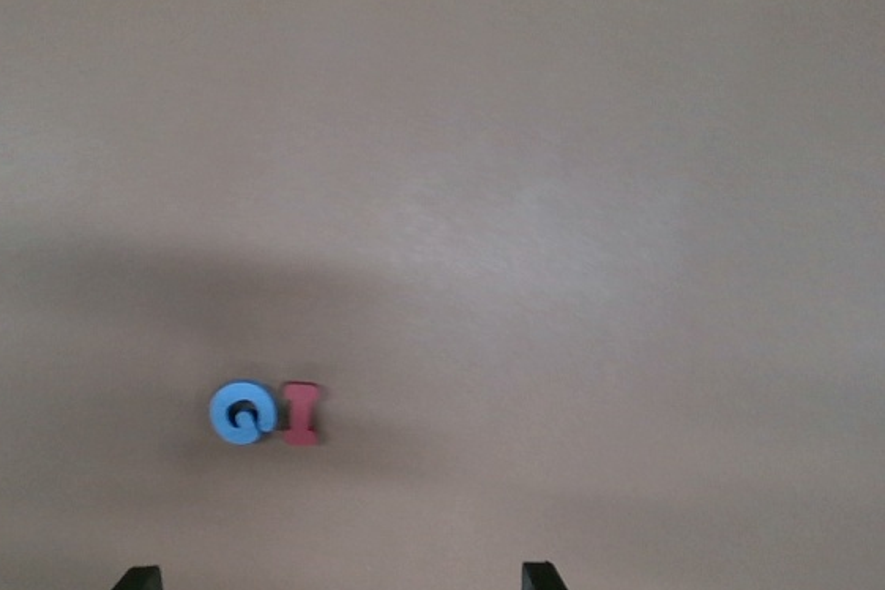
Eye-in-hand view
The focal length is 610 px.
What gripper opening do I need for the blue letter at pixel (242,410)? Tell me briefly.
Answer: Probably around 0.033 m.
